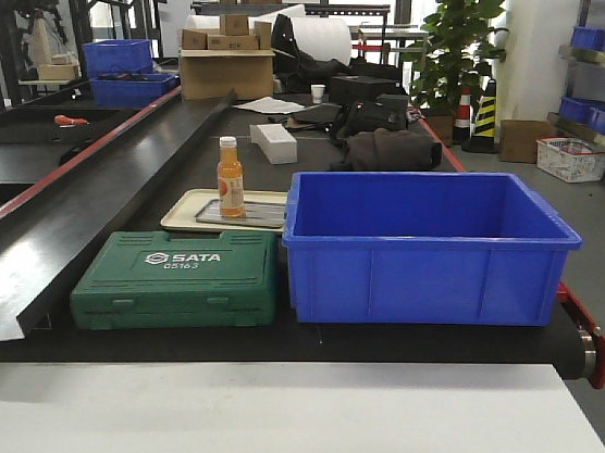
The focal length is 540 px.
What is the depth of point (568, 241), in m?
0.855
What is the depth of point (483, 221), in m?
1.191
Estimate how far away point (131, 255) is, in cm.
102.9
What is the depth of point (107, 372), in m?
0.905
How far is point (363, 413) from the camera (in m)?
0.810
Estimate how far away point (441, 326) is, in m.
0.940
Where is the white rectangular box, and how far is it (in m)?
(279, 147), 1.769 m
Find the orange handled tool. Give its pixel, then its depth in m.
(64, 121), 2.752 m
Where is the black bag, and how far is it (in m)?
(387, 111), 2.120 m
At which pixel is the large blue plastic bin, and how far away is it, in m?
(377, 249), 0.863 m
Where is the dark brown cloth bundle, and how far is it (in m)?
(383, 149), 1.572 m
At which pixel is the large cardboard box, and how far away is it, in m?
(205, 74), 2.684 m
